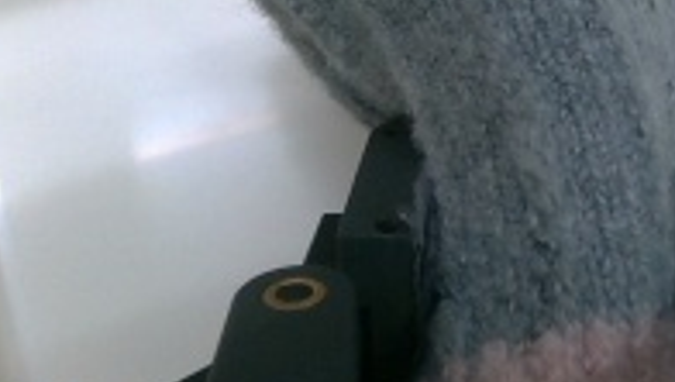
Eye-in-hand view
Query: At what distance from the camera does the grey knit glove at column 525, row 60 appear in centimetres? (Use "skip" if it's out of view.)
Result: approximately 8.6 centimetres
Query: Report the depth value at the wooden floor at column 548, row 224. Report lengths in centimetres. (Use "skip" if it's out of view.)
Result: skip
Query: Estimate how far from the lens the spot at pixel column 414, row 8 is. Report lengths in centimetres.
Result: approximately 9.3 centimetres
